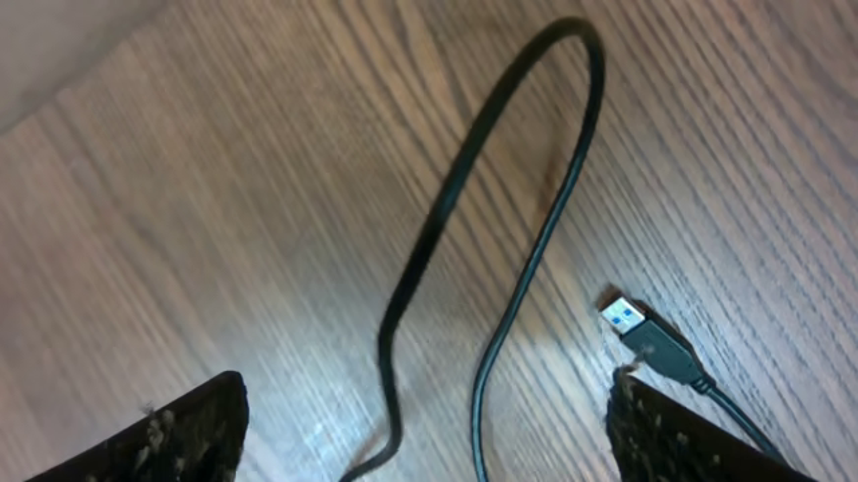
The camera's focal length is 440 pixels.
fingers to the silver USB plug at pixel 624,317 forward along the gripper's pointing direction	0.07 m
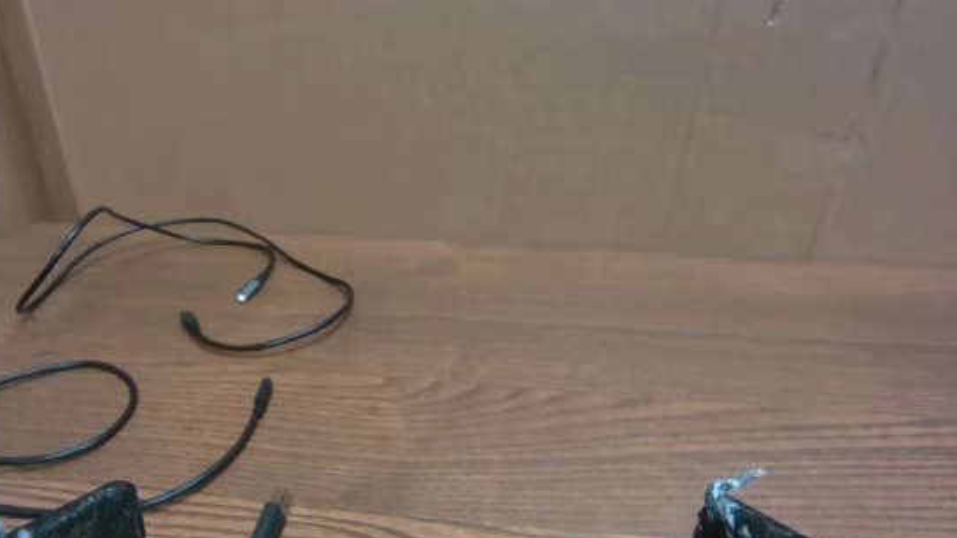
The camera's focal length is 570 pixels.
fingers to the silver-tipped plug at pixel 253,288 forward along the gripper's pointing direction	0.40 m
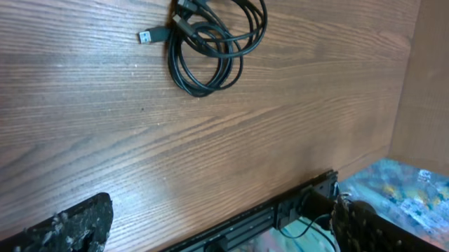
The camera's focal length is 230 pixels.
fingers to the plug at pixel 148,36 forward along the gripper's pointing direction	0.22 m
